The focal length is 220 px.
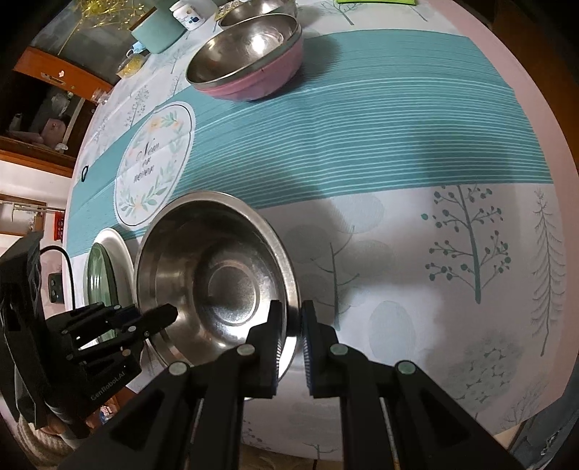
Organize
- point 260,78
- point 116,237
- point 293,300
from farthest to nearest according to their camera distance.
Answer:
point 116,237 → point 260,78 → point 293,300

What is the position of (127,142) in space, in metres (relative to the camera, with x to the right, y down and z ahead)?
(-0.296, -0.191, 0.285)

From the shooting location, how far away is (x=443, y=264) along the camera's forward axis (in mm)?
132

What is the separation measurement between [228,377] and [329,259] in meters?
0.115

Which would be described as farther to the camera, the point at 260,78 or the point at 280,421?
the point at 280,421

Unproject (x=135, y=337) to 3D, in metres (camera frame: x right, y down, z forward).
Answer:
(-0.114, 0.065, 0.123)

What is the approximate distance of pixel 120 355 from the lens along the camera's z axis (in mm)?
101

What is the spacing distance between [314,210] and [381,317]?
95 millimetres

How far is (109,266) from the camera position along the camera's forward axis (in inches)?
8.08

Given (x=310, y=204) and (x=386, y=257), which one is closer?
(x=386, y=257)

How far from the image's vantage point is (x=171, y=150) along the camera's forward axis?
23.2 cm

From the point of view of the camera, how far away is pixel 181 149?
225mm

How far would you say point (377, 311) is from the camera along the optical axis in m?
0.146

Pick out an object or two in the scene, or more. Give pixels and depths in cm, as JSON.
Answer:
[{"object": "pink bowl", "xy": [253, 83], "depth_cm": 14.5}]

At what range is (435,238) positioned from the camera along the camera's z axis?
135 millimetres

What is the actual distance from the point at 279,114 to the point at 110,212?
31.7 cm

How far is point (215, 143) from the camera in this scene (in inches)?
8.13

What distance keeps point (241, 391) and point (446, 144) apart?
0.685ft
